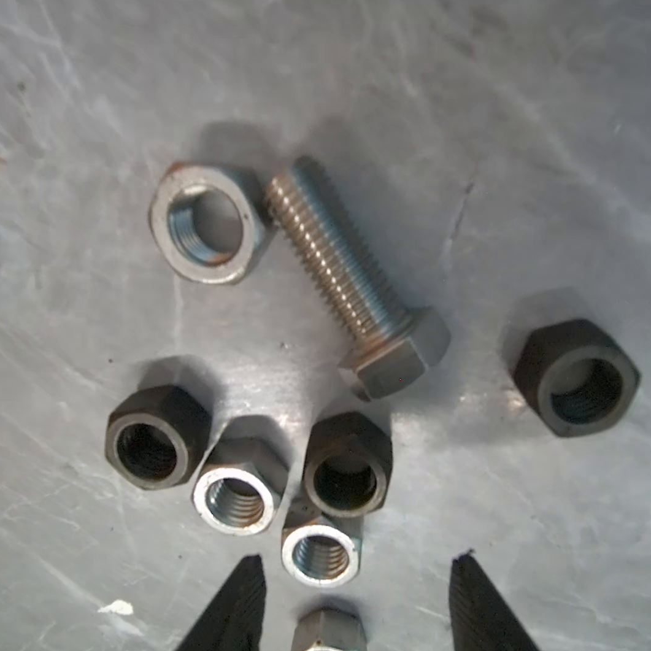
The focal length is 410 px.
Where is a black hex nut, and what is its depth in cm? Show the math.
Location: (347, 479)
Edge pixels: (304, 461), (392, 468)
Size in pixels = √((392 − 304)² + (468 − 461)²) = 88 px
Physical size ≈ 2.3 cm
Distance from the camera = focal length × physical size / size in pixels = 410 × 2.3 / 88 = 10.7 cm
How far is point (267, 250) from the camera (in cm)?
10.4
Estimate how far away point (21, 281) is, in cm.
11.0
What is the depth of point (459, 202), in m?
0.097
